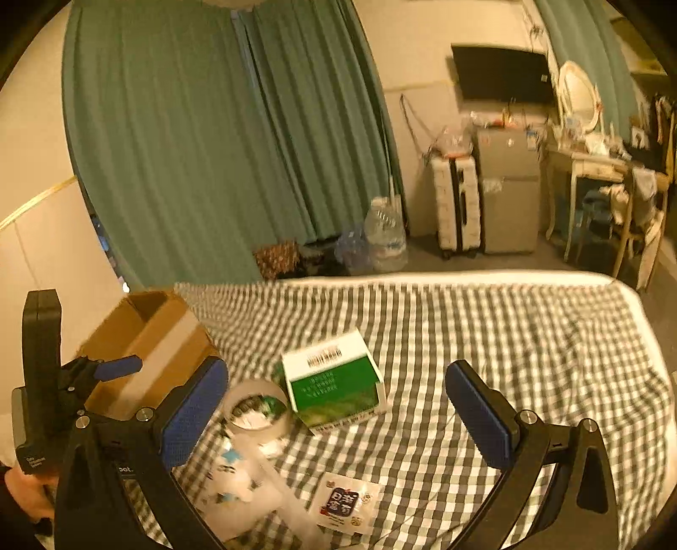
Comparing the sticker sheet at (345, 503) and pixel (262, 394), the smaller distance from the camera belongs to the sticker sheet at (345, 503).
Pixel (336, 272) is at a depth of 1700 millimetres.
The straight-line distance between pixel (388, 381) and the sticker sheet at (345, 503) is 156 millimetres.
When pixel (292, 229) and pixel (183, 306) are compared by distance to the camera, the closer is pixel (183, 306).
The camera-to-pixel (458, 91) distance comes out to 1255 millimetres.
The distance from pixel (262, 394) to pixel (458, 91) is 1942 millimetres.
